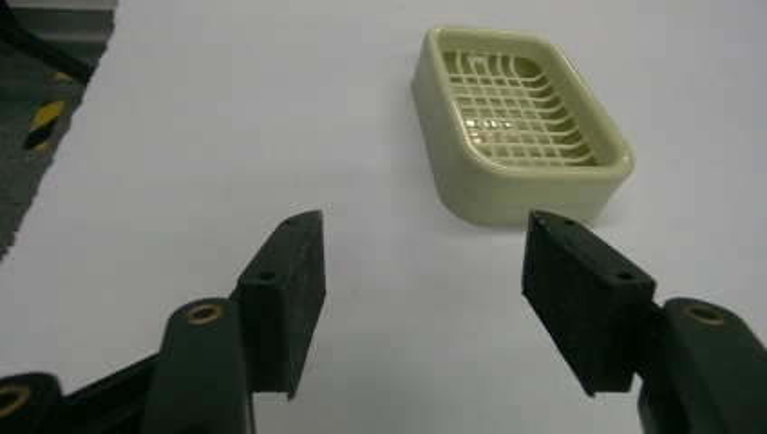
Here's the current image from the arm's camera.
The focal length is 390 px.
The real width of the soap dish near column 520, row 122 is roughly 3.7in.
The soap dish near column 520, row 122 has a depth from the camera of 8.2in.
